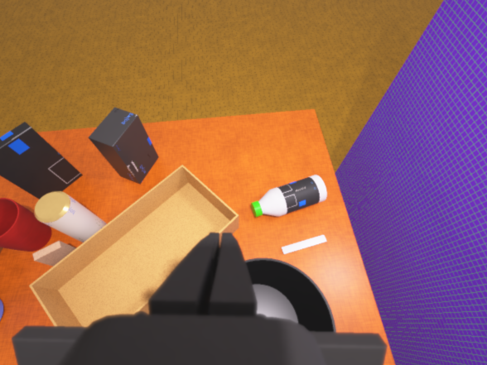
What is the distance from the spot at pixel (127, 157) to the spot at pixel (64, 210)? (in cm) 14.8
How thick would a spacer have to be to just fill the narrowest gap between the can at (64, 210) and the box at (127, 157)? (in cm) 10.3
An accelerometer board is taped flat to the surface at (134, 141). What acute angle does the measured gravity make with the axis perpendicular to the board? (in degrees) 90
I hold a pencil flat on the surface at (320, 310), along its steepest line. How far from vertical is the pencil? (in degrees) 3
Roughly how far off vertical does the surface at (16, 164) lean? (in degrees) 0
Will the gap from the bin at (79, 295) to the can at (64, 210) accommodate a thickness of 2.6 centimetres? no
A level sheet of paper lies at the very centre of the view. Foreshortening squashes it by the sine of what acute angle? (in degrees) 60
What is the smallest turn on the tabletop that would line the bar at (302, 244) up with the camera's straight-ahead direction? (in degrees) 72
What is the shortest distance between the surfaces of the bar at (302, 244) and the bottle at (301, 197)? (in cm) 5.8
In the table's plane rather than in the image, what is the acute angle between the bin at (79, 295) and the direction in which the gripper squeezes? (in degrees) 47
